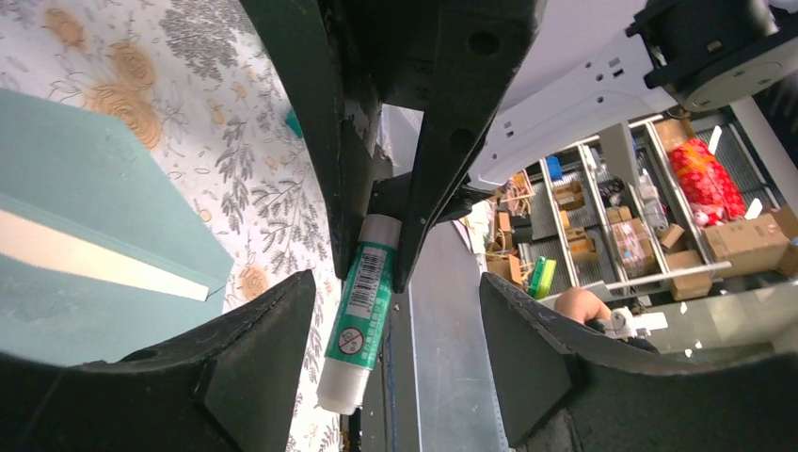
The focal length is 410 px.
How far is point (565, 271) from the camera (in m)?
3.676
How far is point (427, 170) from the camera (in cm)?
12.9
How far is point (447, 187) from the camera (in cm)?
13.4
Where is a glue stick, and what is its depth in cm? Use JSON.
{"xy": [356, 338], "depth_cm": 15.2}
